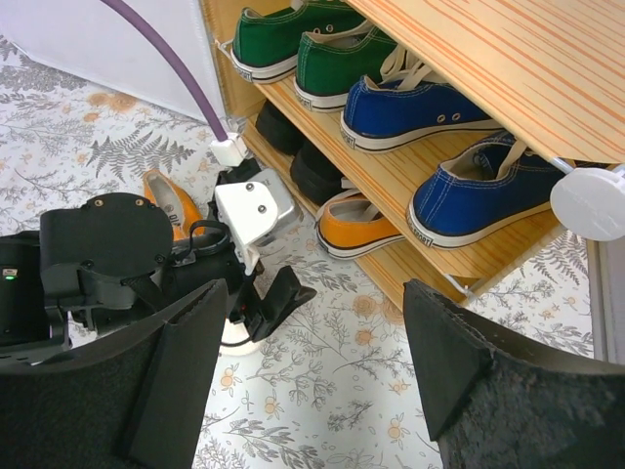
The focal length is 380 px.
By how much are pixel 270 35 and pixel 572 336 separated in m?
0.500

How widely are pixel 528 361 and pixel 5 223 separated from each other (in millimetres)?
637

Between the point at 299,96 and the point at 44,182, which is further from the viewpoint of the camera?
the point at 44,182

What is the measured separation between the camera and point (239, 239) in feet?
0.864

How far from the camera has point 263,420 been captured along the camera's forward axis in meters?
0.417

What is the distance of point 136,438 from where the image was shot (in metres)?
0.075

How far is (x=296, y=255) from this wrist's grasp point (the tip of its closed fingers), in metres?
0.356

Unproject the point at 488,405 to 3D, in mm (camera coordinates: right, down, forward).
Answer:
(34, 33, 75)

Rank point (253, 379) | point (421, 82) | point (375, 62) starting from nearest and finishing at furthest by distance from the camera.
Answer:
point (421, 82)
point (375, 62)
point (253, 379)

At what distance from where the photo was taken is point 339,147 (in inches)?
15.63

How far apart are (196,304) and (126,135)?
0.564 m

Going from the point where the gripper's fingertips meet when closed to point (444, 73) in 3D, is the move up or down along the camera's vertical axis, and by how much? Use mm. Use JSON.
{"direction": "up", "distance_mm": 112}

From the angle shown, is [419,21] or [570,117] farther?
[419,21]

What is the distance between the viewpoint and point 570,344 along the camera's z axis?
466mm

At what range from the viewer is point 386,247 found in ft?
1.638

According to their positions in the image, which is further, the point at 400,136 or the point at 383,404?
the point at 383,404

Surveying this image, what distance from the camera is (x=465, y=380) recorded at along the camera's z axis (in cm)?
8.6

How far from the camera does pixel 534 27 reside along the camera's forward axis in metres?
0.236

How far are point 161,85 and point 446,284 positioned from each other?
48.5 cm

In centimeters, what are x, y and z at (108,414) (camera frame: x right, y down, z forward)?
(-3.6, 3.0, 6.5)

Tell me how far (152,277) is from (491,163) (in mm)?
287

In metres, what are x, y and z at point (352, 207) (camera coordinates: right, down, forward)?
(0.044, -0.038, 0.465)

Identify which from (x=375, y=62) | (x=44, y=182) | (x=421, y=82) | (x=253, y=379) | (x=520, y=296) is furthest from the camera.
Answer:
(x=44, y=182)

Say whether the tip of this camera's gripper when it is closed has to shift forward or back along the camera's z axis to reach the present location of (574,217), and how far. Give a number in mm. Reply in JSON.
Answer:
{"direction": "forward", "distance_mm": 34}

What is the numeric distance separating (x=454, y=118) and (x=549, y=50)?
16.0 cm

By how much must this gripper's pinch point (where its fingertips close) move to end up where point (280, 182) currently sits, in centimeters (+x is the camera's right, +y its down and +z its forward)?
(-2.4, -5.8, 11.6)

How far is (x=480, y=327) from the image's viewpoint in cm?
9.1
